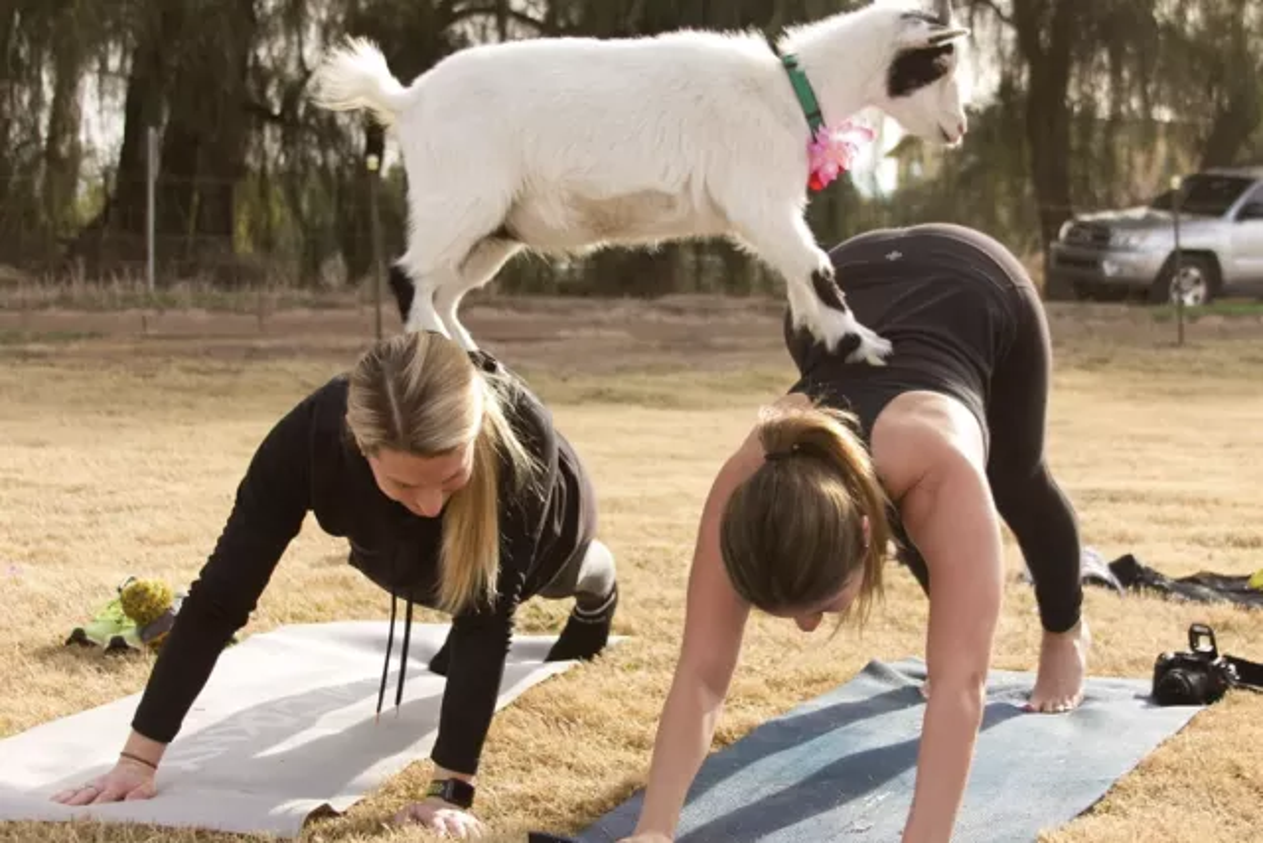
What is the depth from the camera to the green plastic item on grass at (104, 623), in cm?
345.3
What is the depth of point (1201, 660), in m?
3.12
